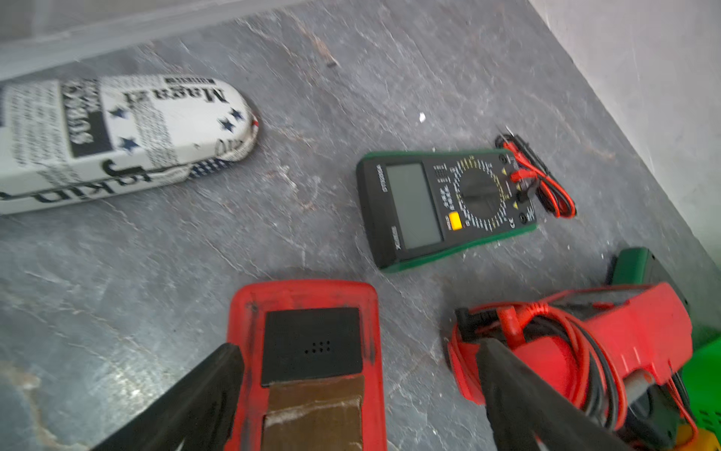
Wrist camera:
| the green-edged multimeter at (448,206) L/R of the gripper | right |
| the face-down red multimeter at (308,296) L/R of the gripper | left |
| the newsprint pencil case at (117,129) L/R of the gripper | left |
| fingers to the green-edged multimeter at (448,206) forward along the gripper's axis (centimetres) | 12.4 |
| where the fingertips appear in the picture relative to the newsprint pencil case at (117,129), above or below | below |
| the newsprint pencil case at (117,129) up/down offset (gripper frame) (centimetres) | up by 6.6 |
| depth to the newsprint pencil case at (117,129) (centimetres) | 13.1 |
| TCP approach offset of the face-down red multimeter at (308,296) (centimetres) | 4.7 |
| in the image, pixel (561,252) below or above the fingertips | above |
